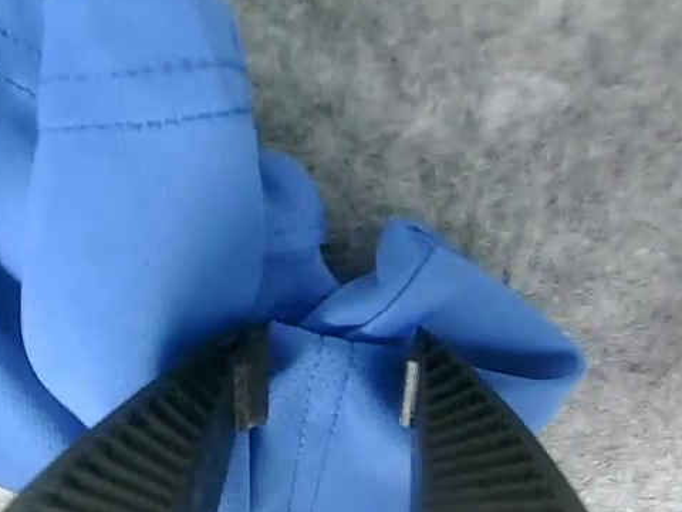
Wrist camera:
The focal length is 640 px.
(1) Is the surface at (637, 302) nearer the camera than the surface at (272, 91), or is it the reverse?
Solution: surface at (272, 91)
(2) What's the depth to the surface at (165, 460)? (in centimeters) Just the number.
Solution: 9.4
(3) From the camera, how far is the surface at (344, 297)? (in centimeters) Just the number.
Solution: 13.0
